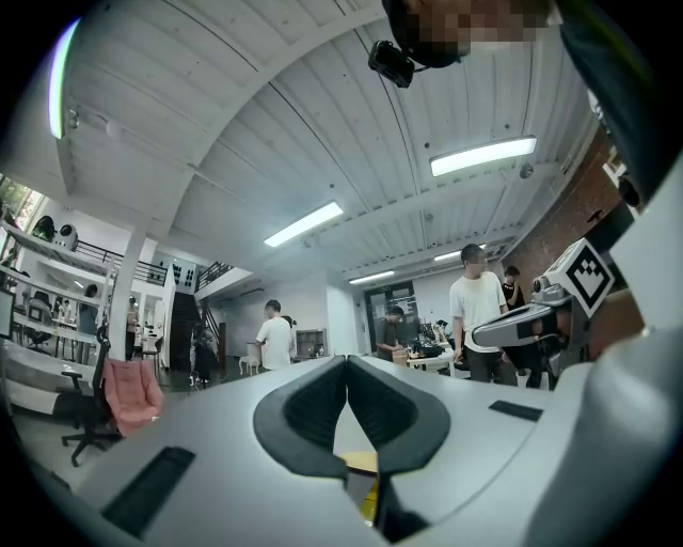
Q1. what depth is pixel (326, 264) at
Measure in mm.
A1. 4092 millimeters or so.

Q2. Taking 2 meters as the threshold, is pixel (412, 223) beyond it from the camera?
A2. Yes

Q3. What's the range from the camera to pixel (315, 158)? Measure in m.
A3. About 1.449 meters from the camera.

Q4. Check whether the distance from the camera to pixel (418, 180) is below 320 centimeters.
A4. Yes

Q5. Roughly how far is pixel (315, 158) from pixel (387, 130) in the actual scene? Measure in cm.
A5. Looks like 77.2 centimeters.

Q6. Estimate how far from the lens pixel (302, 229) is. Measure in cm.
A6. 190.4 centimeters from the camera.

